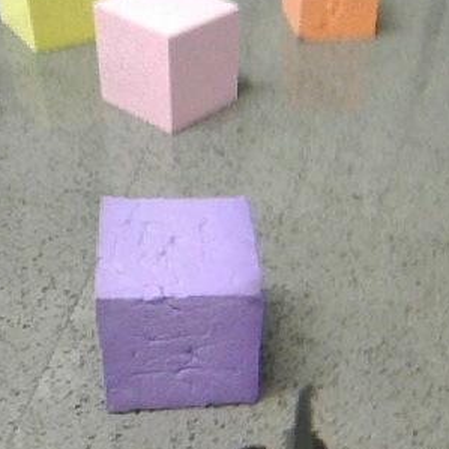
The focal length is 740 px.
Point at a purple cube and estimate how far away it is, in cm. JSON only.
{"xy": [179, 304], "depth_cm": 25.6}
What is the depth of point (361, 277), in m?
0.36
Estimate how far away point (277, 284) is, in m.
0.35
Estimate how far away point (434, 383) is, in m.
0.31
